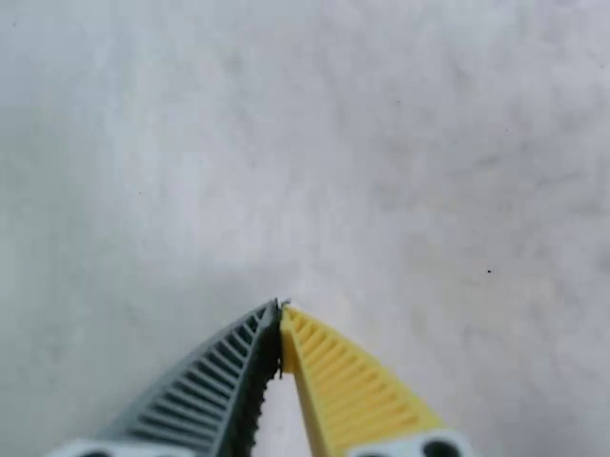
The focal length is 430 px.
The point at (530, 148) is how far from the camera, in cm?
15.6 cm
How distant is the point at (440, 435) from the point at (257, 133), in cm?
11.6 cm
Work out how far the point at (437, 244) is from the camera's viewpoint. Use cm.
14.8 cm
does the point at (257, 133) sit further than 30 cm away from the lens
no
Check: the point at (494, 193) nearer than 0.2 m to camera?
yes
